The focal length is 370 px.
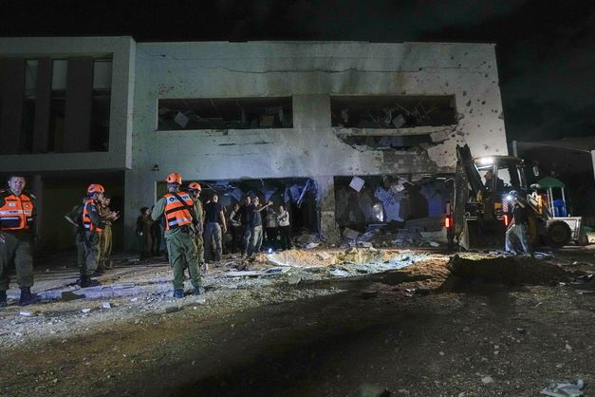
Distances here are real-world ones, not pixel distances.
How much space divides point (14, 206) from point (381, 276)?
5784mm

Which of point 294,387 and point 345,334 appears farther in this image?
point 345,334

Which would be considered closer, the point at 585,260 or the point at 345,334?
the point at 345,334

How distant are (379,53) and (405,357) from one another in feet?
46.5

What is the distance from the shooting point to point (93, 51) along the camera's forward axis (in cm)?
1468

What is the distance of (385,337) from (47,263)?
11.9 meters

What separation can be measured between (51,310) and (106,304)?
70cm

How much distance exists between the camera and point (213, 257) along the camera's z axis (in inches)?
414

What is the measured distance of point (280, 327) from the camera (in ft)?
12.9

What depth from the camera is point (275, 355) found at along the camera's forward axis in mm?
3115

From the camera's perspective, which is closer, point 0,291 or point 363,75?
point 0,291

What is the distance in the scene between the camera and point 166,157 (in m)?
14.5

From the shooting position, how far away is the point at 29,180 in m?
15.0

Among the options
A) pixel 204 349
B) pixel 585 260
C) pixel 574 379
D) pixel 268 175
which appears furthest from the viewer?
pixel 268 175

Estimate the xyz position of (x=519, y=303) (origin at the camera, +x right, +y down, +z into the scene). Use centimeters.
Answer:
(263, 124, 421)

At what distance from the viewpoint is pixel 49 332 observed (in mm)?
4301

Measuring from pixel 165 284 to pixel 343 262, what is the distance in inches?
157

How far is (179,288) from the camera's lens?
229 inches

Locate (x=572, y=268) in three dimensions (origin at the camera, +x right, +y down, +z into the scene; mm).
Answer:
(4931, 1248, 6302)

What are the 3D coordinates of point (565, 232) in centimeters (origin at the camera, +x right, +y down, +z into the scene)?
(802, 101, 1055)

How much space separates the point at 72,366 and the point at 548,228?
11913 millimetres

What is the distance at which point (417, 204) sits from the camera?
17108 mm

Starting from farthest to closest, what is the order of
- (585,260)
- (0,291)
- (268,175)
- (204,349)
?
(268,175)
(585,260)
(0,291)
(204,349)
